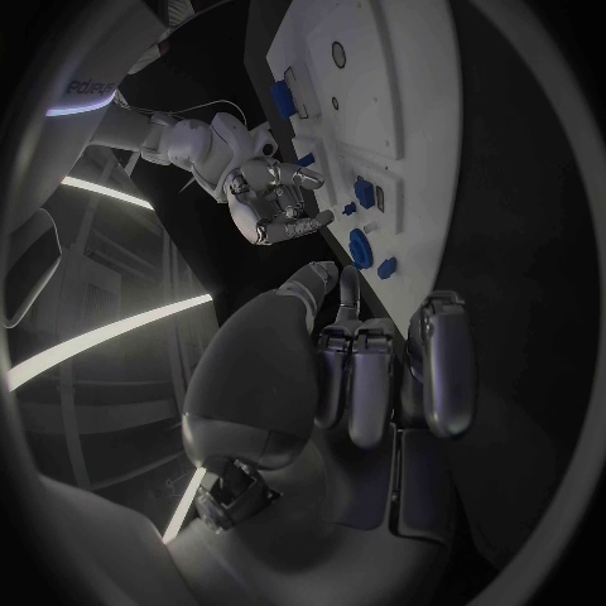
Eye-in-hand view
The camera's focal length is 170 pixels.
Which is the more distant of the spot at [179, 336] and the knob at [360, 246]? Answer in a sentence.
Answer: The farther one is the spot at [179, 336].
Give the depth of the spot at [206, 246] relative to the camera. I need it in meters. Tell me briefly.
Answer: 1.28 m from the camera.
Out of the spot at [207, 211] and the spot at [409, 168], which is closer in? Tell me briefly.
Answer: The spot at [409, 168].
Estimate depth: the spot at [164, 419]. I need it in meters. Answer in a sentence.
Answer: That's 1.47 m.
